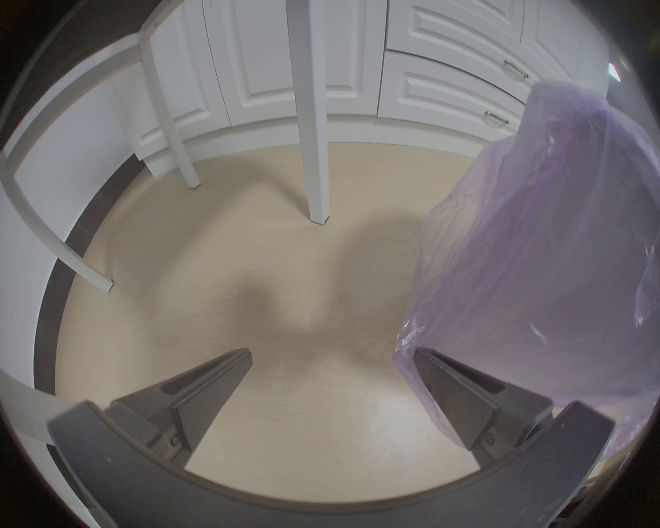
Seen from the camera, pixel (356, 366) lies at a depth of 183 millimeters.
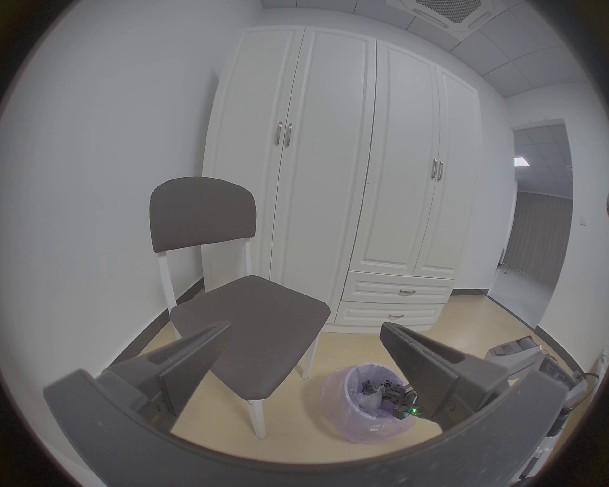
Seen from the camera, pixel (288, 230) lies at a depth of 778 millimeters.
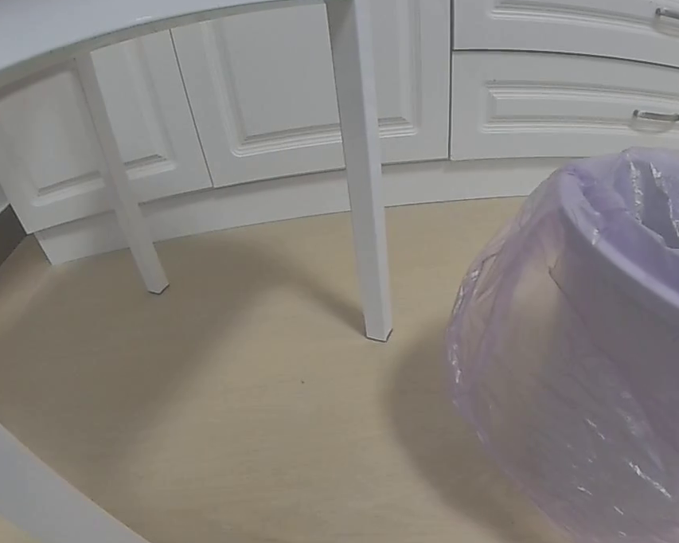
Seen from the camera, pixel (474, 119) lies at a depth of 655 millimeters.
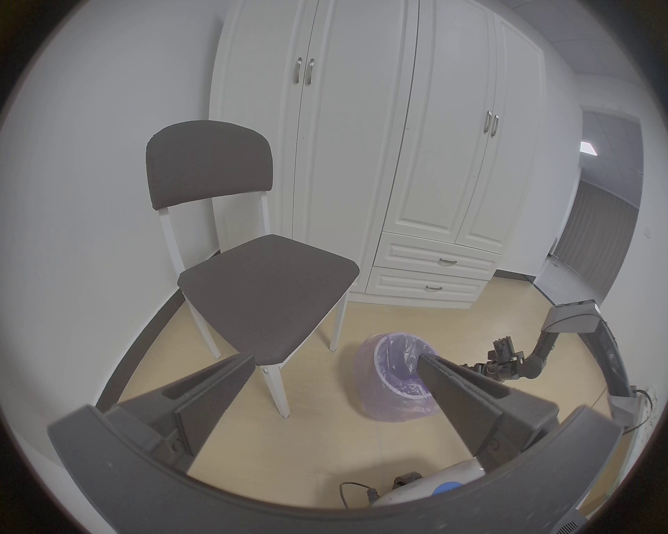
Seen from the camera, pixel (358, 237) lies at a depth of 810 millimeters.
